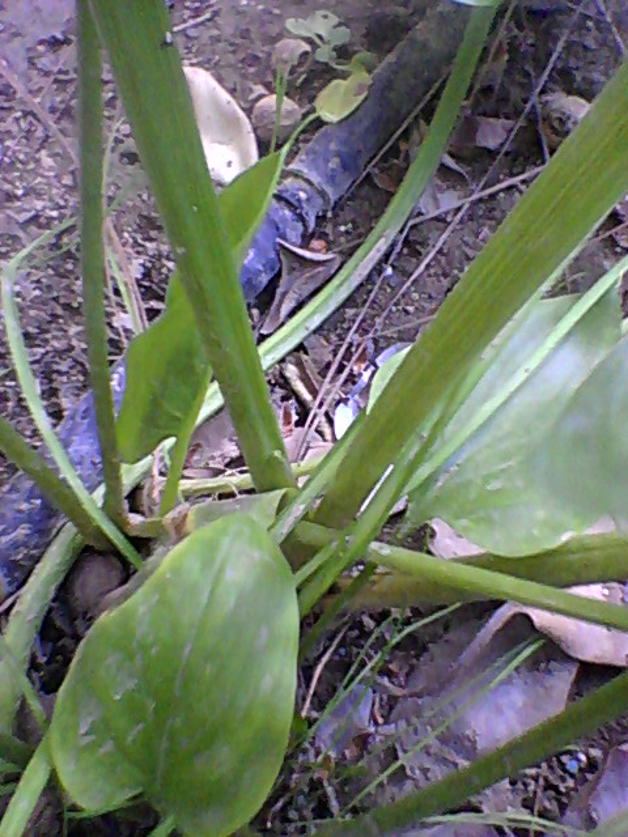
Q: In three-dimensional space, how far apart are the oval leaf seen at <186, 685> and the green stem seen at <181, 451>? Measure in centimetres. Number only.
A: 10.9
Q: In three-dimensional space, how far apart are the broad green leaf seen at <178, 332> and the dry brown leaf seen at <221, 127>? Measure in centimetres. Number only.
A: 20.2
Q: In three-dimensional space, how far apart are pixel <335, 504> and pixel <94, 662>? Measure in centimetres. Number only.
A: 10.4
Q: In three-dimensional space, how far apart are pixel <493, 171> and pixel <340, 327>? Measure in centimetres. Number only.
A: 11.9
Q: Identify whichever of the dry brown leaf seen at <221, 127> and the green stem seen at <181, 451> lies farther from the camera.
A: dry brown leaf
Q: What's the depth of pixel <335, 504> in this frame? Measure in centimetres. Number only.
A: 39.6
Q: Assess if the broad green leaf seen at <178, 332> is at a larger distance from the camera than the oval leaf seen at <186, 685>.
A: Yes
